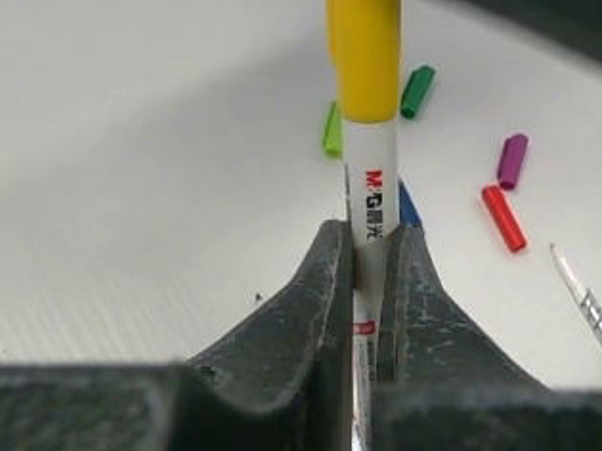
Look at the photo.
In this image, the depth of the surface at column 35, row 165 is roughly 39cm.
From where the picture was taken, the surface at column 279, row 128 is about 44cm away.
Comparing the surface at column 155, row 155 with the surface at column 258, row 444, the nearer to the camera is the surface at column 258, row 444.
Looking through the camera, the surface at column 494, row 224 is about 44cm away.
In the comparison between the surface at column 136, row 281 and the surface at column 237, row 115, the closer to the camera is the surface at column 136, row 281.
